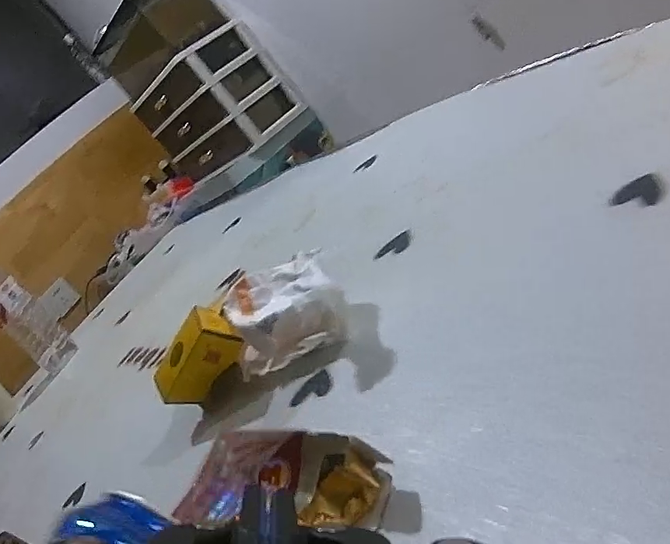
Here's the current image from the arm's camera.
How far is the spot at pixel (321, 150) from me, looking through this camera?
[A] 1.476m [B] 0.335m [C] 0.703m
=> A
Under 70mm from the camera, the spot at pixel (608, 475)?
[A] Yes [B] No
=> B
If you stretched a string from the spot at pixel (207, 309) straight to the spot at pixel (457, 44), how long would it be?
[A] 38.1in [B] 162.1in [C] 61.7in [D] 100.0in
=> A
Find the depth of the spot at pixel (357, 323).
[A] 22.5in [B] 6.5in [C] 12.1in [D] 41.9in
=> C
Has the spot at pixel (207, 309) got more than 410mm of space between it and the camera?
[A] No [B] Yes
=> A
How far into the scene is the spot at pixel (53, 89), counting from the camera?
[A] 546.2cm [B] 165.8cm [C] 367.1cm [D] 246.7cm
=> B
